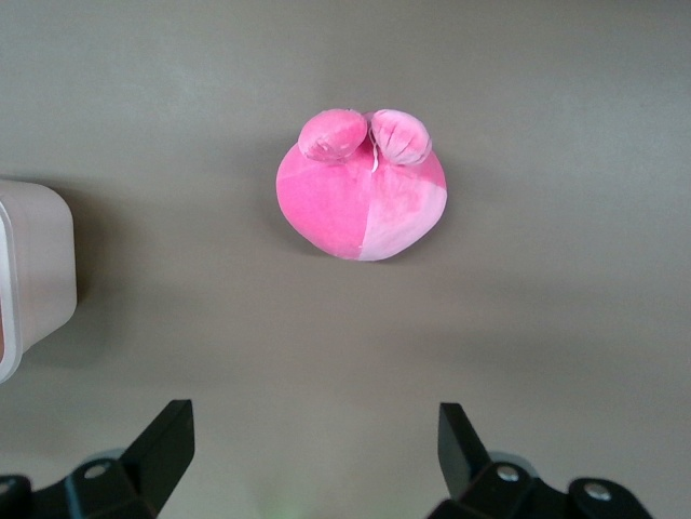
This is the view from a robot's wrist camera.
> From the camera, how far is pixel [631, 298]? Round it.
55 cm.
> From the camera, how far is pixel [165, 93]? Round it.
51 cm.
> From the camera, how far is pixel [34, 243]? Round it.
45 cm.
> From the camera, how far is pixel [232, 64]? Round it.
50 cm.
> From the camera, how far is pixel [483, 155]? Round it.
51 cm.
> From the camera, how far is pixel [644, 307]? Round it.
55 cm.
